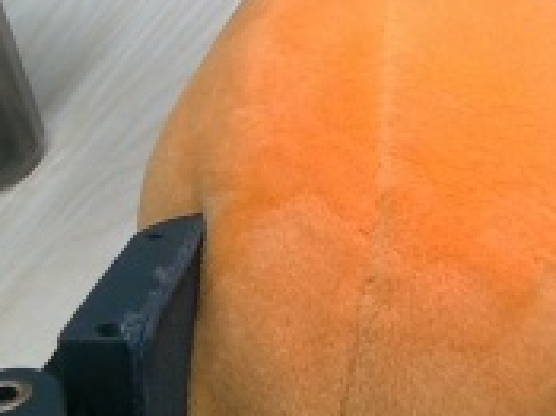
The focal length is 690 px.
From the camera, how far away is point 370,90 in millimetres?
89

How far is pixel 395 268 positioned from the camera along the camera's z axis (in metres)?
0.080

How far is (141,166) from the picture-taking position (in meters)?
0.280

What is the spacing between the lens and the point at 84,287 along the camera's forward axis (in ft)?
0.772

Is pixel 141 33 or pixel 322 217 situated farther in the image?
pixel 141 33

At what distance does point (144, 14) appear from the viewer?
385 mm

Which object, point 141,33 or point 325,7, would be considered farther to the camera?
point 141,33

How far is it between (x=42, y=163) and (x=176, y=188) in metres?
0.206

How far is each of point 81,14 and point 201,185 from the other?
331 millimetres

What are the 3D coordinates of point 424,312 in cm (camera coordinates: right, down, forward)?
(1.7, 1.2, 7.8)

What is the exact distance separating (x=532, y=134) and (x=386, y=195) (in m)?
0.022

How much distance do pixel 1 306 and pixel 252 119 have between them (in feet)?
0.565

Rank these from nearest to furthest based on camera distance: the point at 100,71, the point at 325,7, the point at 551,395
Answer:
the point at 551,395 → the point at 325,7 → the point at 100,71

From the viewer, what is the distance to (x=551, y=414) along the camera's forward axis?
76 millimetres

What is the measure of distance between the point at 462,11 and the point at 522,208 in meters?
0.030

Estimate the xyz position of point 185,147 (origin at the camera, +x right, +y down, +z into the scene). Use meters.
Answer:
(-0.013, -0.009, 0.104)

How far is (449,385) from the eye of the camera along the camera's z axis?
2.99 inches

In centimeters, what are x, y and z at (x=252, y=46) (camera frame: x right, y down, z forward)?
(-0.3, -2.3, 10.0)

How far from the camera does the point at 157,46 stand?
35.6 centimetres

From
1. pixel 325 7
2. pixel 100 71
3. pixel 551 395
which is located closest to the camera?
pixel 551 395

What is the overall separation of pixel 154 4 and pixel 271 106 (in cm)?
32.2

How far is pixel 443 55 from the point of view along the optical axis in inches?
3.57

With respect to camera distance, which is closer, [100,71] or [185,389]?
[185,389]
